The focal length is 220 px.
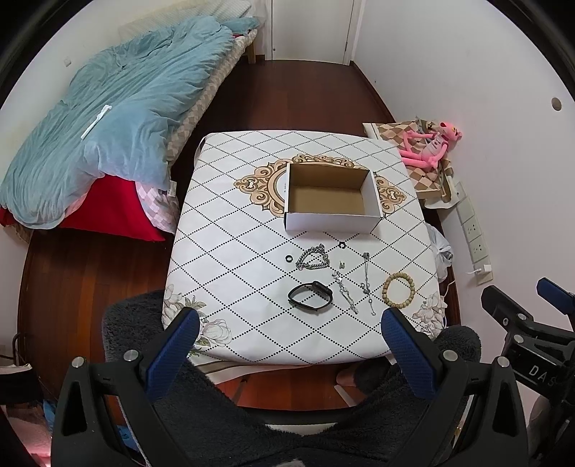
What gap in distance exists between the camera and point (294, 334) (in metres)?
0.360

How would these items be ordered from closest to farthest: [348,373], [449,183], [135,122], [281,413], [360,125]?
[281,413] → [135,122] → [348,373] → [449,183] → [360,125]

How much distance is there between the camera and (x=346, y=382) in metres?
0.615

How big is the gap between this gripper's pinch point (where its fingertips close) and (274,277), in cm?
27.4

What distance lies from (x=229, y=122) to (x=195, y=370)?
1.409 metres

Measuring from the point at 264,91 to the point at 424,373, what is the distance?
6.254 ft

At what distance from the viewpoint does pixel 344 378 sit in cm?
63.3

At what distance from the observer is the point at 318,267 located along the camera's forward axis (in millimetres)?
411

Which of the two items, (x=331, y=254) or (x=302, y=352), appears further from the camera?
(x=331, y=254)

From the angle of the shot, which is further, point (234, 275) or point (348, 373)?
point (348, 373)

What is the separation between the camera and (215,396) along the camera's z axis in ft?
0.949

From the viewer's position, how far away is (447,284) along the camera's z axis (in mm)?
810

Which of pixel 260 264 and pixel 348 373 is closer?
pixel 260 264

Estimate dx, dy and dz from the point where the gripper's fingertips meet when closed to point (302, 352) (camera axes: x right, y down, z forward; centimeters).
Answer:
(2.2, 15.2, 21.6)

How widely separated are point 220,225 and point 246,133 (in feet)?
0.996

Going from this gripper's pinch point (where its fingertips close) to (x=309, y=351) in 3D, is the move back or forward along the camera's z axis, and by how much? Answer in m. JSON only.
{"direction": "forward", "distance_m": 0.218}

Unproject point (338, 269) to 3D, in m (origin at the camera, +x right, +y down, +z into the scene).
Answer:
(0.095, 0.048, 0.413)

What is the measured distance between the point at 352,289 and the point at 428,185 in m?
0.727

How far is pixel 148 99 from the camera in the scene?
1.405 feet

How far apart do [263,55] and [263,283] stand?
253.7 cm

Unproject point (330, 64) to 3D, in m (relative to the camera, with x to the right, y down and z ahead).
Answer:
(0.458, -2.000, 1.818)

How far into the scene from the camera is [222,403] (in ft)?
0.934

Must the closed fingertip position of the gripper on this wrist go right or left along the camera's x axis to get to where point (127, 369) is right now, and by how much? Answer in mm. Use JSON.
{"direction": "left", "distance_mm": 59}

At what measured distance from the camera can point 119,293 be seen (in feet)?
2.643

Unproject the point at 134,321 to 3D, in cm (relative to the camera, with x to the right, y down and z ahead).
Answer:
(-27.6, 13.8, 30.5)

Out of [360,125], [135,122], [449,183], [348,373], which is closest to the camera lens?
[135,122]

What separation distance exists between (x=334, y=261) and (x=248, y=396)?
628 mm
